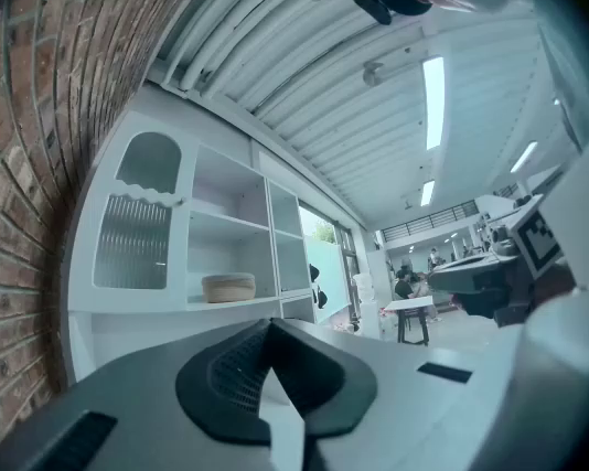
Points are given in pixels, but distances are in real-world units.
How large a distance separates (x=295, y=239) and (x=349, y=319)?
9.042 ft

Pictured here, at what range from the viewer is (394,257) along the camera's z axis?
14.865 ft

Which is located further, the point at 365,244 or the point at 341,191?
the point at 365,244

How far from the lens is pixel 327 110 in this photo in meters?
1.50

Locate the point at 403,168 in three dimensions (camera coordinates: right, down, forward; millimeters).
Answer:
(1910, -1169, 2604)

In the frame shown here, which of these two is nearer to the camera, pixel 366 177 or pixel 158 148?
pixel 158 148

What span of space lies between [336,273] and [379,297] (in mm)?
1480

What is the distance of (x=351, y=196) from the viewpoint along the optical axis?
337.5 centimetres

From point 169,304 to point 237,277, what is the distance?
0.26 metres

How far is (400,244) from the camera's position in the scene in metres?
4.41

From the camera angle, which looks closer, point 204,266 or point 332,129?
point 204,266

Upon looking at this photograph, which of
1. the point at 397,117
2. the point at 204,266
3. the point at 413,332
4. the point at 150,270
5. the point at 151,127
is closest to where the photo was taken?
the point at 150,270

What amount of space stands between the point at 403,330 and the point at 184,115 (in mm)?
3581

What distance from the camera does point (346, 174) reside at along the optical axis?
8.733 ft

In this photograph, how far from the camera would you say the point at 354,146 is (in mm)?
2055

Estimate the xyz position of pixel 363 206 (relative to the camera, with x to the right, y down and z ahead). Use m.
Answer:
(1.671, -0.695, 3.932)

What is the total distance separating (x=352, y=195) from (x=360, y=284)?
5.735 ft

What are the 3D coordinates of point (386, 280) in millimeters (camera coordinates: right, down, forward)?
(2131, 1010, 3564)

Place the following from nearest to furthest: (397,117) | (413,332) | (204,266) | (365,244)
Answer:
(204,266) → (397,117) → (413,332) → (365,244)

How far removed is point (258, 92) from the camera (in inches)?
46.47

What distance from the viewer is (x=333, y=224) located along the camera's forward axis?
11.942 feet

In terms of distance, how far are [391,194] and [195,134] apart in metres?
3.83

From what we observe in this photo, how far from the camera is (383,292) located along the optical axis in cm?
352.9
